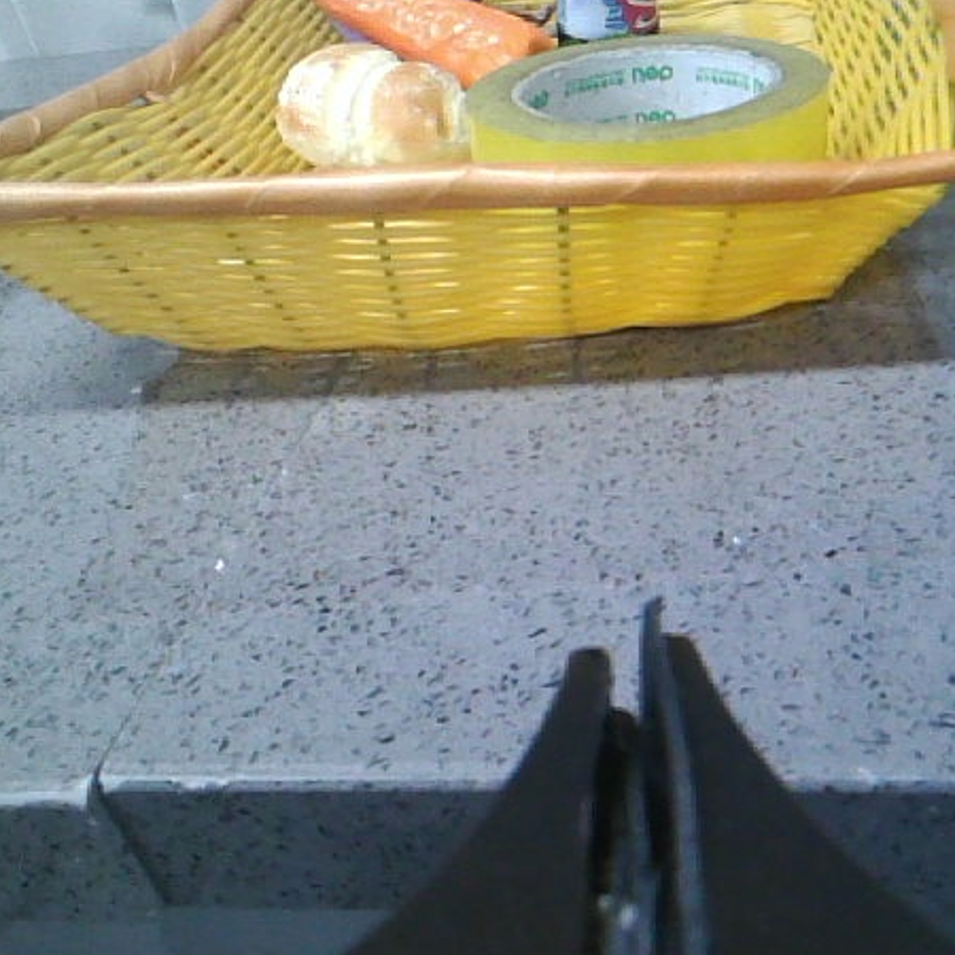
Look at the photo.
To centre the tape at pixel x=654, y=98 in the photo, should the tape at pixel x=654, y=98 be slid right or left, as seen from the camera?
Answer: left
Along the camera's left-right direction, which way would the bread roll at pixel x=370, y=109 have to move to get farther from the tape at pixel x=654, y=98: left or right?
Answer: left
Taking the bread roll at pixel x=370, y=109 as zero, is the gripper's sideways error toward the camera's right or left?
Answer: right
